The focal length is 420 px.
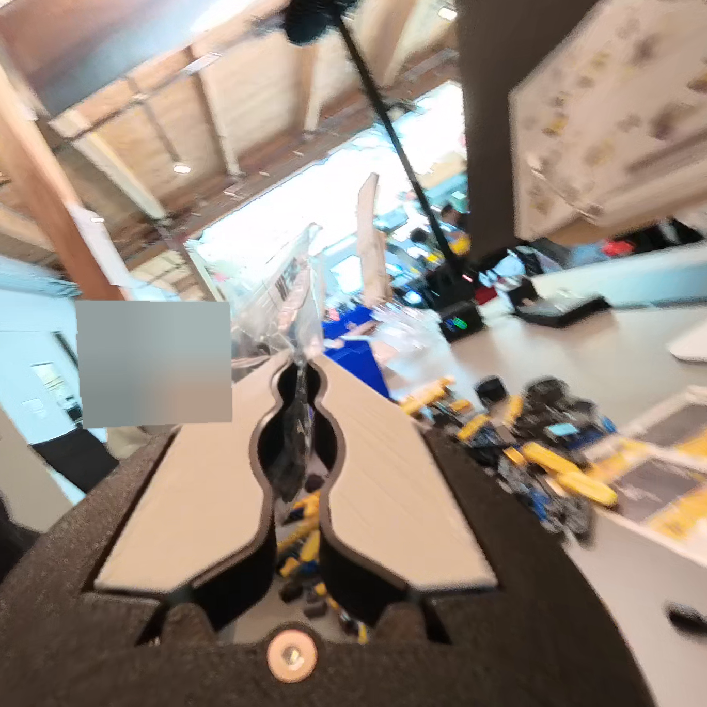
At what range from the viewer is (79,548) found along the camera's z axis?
6.1cm

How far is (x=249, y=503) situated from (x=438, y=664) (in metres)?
0.040

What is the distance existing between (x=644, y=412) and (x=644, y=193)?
146 mm

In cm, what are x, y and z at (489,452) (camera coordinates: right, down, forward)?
(10.6, 8.4, 34.6)

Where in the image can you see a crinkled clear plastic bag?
[281,306]

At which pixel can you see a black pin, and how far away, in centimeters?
(694, 620), 16.5 centimeters

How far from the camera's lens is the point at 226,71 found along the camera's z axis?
432.9 centimetres

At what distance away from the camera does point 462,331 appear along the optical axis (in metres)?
0.799

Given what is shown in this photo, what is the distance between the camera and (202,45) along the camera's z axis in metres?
3.592

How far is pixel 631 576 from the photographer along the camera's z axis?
0.657ft

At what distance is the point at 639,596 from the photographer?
0.619 ft

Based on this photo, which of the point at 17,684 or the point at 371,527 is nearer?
the point at 17,684

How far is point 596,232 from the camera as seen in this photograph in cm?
35.2

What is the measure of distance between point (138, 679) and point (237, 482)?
0.037 meters

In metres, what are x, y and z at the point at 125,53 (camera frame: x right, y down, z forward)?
(-1.188, -1.505, 2.164)

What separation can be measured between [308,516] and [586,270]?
68.1cm

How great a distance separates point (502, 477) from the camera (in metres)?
0.320

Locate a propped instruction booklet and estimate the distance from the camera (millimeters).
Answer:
(668,85), 285 millimeters
